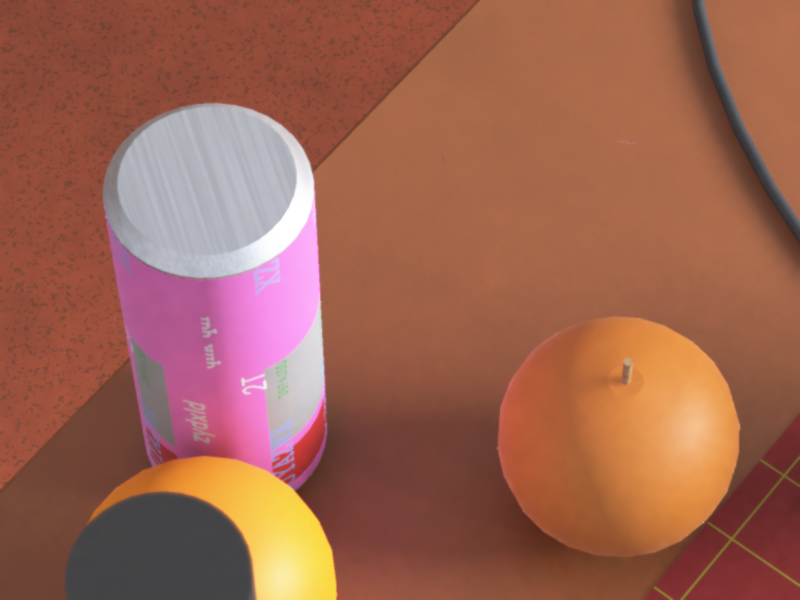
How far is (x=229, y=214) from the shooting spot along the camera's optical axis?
66.2cm

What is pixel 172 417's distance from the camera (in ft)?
2.377

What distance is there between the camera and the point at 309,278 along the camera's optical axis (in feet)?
2.259

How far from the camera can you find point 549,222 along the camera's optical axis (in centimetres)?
82.1

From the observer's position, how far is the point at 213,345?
685 millimetres

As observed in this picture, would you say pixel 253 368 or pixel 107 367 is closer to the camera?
pixel 253 368

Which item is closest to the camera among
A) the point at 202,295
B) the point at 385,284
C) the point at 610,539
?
the point at 202,295

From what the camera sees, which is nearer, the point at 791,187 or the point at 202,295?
the point at 202,295

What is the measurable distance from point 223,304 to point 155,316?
22 mm

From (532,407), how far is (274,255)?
0.335ft

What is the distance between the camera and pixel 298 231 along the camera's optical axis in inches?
26.14

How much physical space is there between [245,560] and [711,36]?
0.462 m

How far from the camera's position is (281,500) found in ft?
2.319

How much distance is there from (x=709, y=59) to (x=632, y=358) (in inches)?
6.27

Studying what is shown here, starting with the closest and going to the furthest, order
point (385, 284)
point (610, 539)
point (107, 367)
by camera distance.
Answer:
1. point (610, 539)
2. point (385, 284)
3. point (107, 367)

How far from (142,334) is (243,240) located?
5.3cm

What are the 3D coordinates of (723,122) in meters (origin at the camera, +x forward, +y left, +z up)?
(0.841, -0.102, 0.056)

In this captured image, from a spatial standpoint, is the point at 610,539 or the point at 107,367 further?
the point at 107,367

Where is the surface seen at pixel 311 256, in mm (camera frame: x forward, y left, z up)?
(684, 23, 11)

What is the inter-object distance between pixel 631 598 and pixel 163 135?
0.194 metres

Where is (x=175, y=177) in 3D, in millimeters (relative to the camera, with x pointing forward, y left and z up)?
(668, 56, 31)

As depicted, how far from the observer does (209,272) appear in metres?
0.657

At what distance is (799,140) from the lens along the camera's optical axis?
837mm
